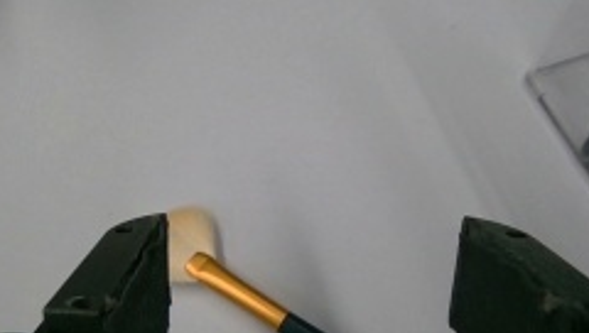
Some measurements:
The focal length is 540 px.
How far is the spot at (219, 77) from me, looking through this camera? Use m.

0.210 m

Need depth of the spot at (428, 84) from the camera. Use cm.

20.4 cm

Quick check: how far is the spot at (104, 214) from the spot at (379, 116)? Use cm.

10.4 cm

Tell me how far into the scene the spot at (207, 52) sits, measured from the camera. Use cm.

21.7 cm

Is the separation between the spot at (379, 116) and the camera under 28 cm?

yes

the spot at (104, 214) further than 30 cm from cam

no

